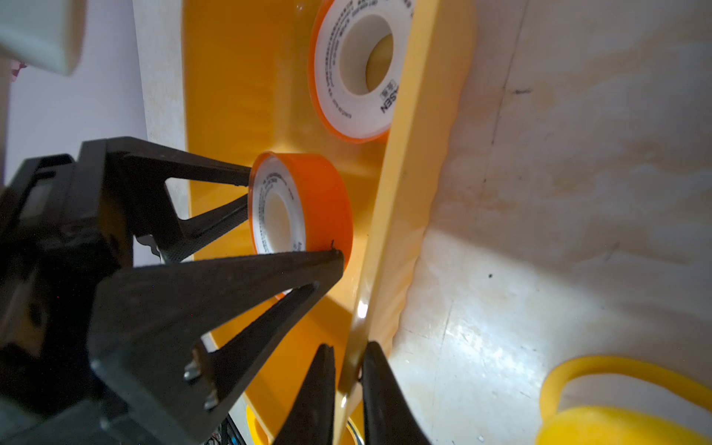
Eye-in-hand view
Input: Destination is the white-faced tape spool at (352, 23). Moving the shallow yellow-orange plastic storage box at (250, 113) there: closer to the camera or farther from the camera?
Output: closer
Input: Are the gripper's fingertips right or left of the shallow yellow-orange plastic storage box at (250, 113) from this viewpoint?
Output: right
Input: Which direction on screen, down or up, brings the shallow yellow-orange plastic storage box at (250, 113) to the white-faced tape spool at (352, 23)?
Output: up
